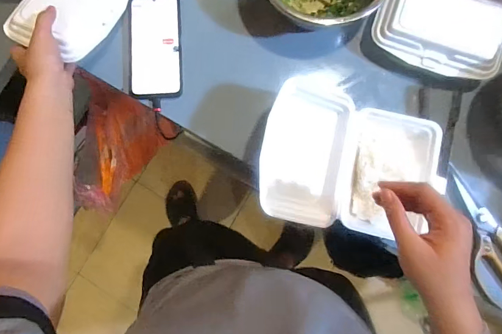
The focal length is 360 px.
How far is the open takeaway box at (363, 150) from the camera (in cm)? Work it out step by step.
Edges: (261, 141), (446, 183)
Physical size ≈ 26.1 cm
Size in the image = √((446 − 261)² + (183 − 141)²) = 190 px
Depth = focal length × physical size ÷ size in the image = 360 × 26.1 ÷ 190 = 49.5 cm
